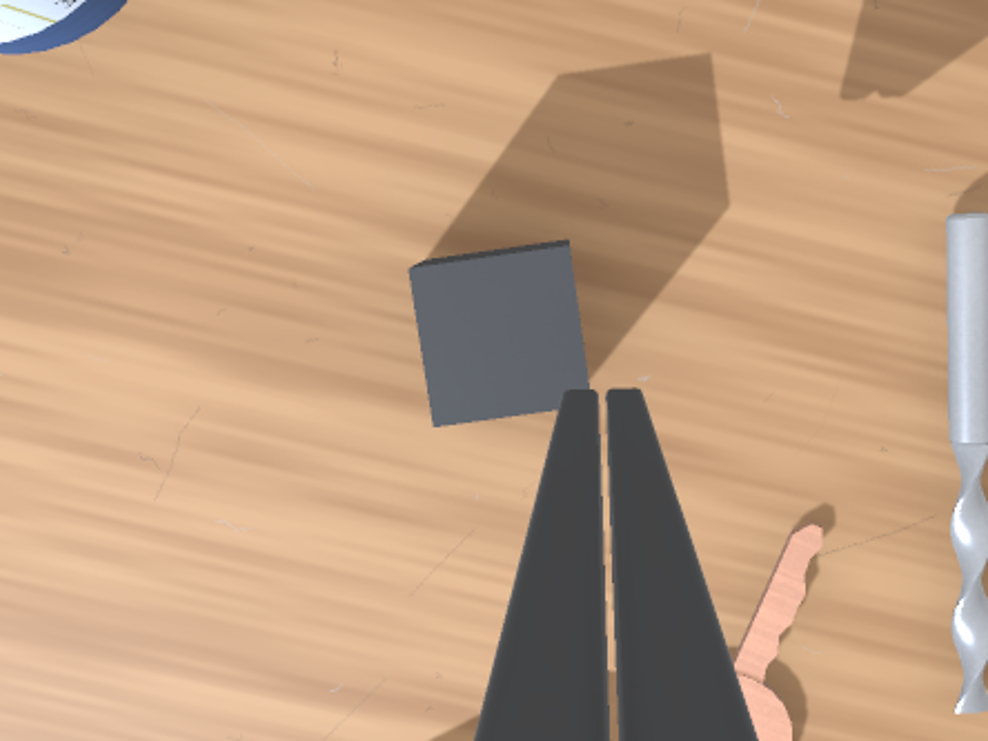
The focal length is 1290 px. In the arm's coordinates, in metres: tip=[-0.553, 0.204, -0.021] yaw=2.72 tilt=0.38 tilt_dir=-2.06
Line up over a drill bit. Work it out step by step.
Drill bit: pixel (971, 441)
Where the gripper would land: (594, 385)
Gap right in the image: about 0.064 m
Gap up in the image: about -0.012 m
Image right, in the arm's axes = (cos(yaw), sin(yaw)) = (cos(2.72), sin(2.72)) = (-0.912, 0.409)
Image up, in the arm's axes = (-sin(yaw), cos(yaw)) = (-0.409, -0.912)
Move = gap right * image right + gap up * image up = 0.064 * (-0.912, 0.409) + (-0.012) * (-0.409, -0.912) = (-0.053, 0.037) m
Goal = tip + move = (-0.553, 0.204) + (-0.053, 0.037) = (-0.606, 0.241) m
Distance to move = sqrt((-0.053)^2 + 0.037^2) = 0.065 m
Lined up to begin with (within 0.02 m)? 0.065 >= 0.02, so no
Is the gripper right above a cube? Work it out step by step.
Cube: pixel (499, 332)
Where the gripper would land: (594, 385)
Gap right in the image: about -0.016 m
Gap up in the image: about 0.013 m
Image right, in the arm's axes = (cos(yaw), sin(yaw)) = (cos(2.72), sin(2.72)) = (-0.912, 0.409)
Image up, in the arm's axes = (-sin(yaw), cos(yaw)) = (-0.409, -0.912)
Move = gap right * image right + gap up * image up = -0.016 * (-0.912, 0.409) + 0.013 * (-0.409, -0.912) = (0.009, -0.018) m
Goal = tip + move = (-0.553, 0.204) + (0.009, -0.018) = (-0.544, 0.186) m
Distance to move = sqrt(0.009^2 + (-0.018)^2) = 0.02012 m
Lined up (within 0.02 m)? 0.02012 >= 0.02, so no
